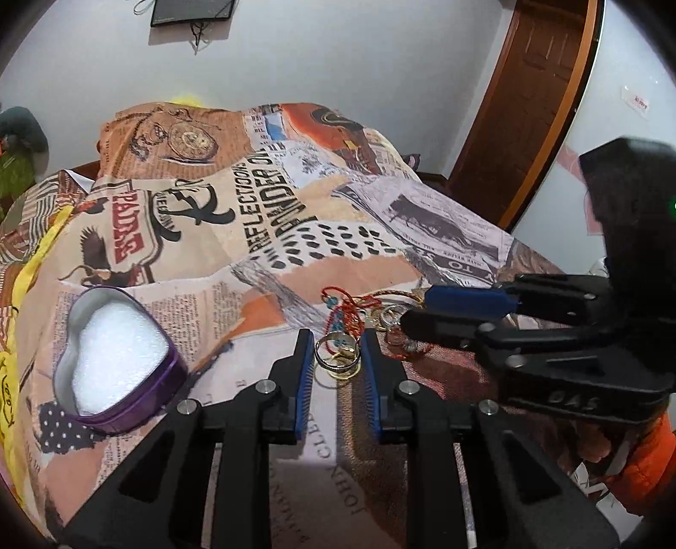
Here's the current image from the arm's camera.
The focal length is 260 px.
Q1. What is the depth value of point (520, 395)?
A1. 6.3 cm.

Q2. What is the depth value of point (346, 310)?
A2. 17.0 cm.

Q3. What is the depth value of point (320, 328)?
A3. 16.1 cm.

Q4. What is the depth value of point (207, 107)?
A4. 102.9 cm.

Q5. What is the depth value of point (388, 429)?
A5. 6.6 cm.

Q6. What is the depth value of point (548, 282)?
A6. 12.9 cm.

